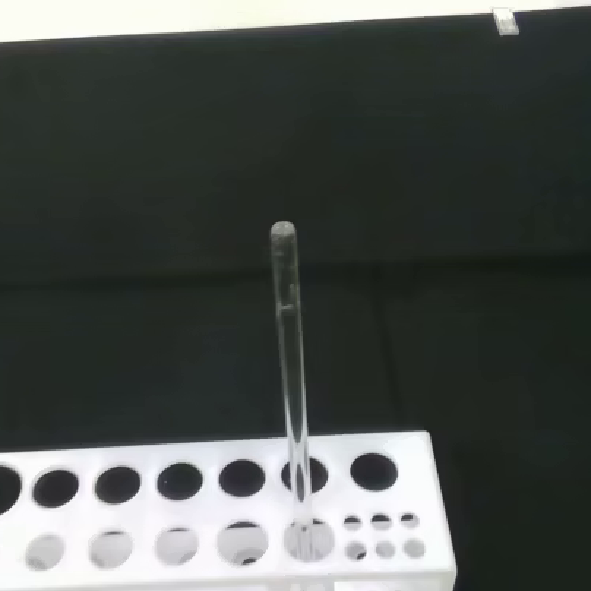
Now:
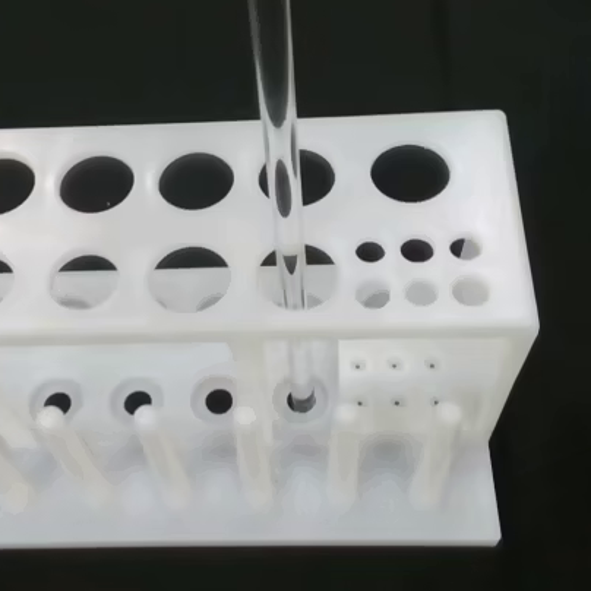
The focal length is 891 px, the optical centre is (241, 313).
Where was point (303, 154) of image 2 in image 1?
[310, 461]
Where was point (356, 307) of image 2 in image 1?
[345, 560]
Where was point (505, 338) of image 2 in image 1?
[438, 579]
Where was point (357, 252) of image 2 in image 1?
[344, 523]
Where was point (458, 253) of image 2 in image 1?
[406, 524]
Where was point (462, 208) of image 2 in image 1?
[406, 494]
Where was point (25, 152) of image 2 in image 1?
[134, 462]
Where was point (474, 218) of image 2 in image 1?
[414, 501]
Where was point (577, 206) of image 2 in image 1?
[491, 479]
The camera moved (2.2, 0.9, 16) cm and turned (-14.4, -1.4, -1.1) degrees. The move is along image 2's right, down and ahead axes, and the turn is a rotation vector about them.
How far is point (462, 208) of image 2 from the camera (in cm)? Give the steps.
In image 1: (406, 494)
Lens distortion: small
Corrected for the turn = (406, 494) rotated by (14.4, 1.4, 1.1) degrees = (424, 271)
Shift in y = 271 - 208 = 63 px
Pixels from centre = 271 - 313 = -42 px
Depth = (focal length · move down - pixels from centre · move ahead) / shift = (891 · 0.9 - (-42) · 16) / 63 = (801.9 - (-672)) / 63 = 1473.9 / 63 = 23.4 cm
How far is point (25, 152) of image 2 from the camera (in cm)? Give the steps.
In image 1: (134, 462)
Lens distortion: small
Corrected for the turn = (134, 462) rotated by (14.4, 1.4, 1.1) degrees = (156, 235)
Shift in x = 156 - 25 = 131 px
Pixels from centre = 156 - 241 = -85 px
Depth = (focal length · move right - pixels from centre · move ahead) / shift = (891 · 2.2 - (-85) · 16) / 131 = (1960.2 - (-1360)) / 131 = 3320.2 / 131 = 25.3 cm
